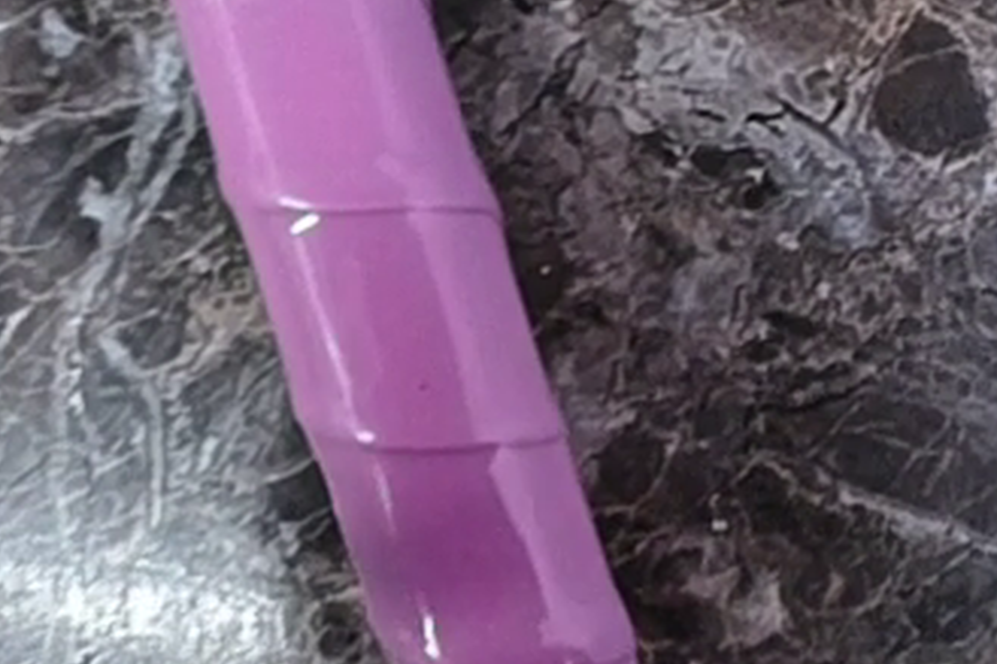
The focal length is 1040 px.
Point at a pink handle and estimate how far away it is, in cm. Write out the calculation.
Position in the image: (356, 189)
Endpoints: (300, 419), (530, 343)
Apparent span = sqrt((530 - 300)^2 + (419 - 343)^2) = 242 px
True span ≈ 2.5 cm
Distance from the camera = focal length * true span / apparent span = 1040 * 2.5 / 242 = 10.7 cm
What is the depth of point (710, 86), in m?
0.12
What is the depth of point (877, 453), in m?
0.12
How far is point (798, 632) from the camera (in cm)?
12.2
